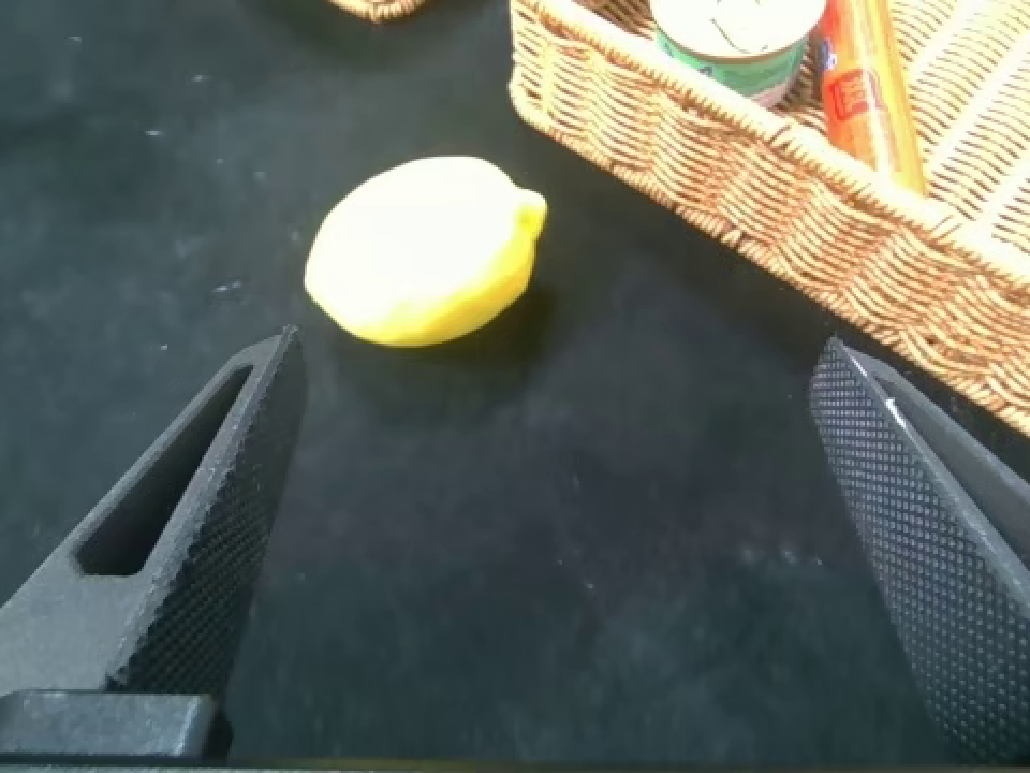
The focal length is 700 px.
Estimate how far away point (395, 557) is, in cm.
24.6
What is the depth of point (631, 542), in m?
0.239
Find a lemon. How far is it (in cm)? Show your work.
Pixel: (421, 250)
Edge pixels: (321, 224), (530, 276)
Size in the image = sqrt((530 - 321)^2 + (276 - 224)^2) = 215 px
True size ≈ 8.0 cm
Distance from the camera = focal length * true size / size in the image = 700 * 8.0 / 215 = 26.0 cm
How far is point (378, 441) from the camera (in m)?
0.263
